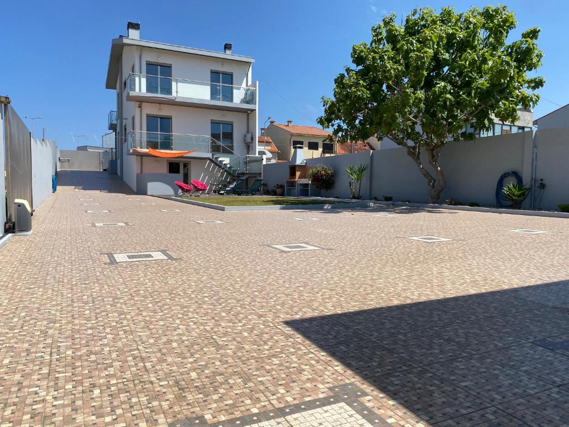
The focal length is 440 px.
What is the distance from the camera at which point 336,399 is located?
254 centimetres

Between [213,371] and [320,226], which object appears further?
[320,226]

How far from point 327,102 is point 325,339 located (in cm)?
1754

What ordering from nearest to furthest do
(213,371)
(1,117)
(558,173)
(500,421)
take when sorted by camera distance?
1. (500,421)
2. (213,371)
3. (1,117)
4. (558,173)

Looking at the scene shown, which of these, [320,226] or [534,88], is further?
[534,88]

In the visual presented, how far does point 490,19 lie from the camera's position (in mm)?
17625

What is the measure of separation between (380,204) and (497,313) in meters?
18.0

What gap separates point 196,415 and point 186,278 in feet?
10.5

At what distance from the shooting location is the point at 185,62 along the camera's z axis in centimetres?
3094

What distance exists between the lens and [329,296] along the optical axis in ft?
15.5

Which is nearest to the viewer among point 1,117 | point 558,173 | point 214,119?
point 1,117

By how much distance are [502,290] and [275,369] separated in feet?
10.9

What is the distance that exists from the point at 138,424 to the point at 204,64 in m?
32.1

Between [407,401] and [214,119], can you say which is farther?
[214,119]

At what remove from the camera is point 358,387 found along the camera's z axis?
2689 mm

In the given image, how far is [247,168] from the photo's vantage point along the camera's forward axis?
32000 millimetres

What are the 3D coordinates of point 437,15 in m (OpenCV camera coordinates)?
(6.53, -8.48, 18.66)

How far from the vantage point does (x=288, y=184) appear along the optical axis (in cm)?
3052

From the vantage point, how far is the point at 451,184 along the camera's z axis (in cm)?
2058

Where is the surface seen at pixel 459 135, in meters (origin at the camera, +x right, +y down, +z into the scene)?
(7.57, -3.35, 18.83)

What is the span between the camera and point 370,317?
13.2 ft

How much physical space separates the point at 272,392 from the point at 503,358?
5.57 feet

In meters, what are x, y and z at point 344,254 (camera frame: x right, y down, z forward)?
(1.01, 0.69, 7.28)
